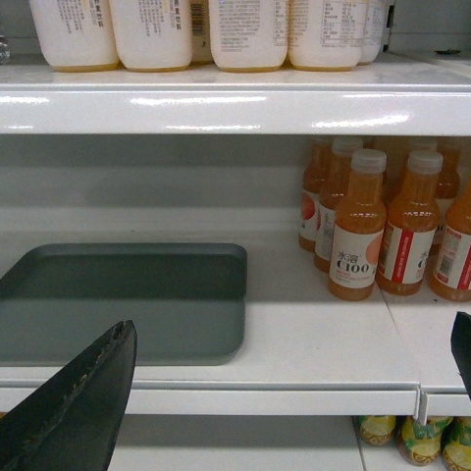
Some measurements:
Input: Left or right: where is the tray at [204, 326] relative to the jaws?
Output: left
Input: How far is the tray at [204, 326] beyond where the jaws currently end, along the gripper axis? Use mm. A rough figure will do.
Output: 287mm
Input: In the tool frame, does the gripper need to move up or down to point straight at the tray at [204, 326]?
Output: down
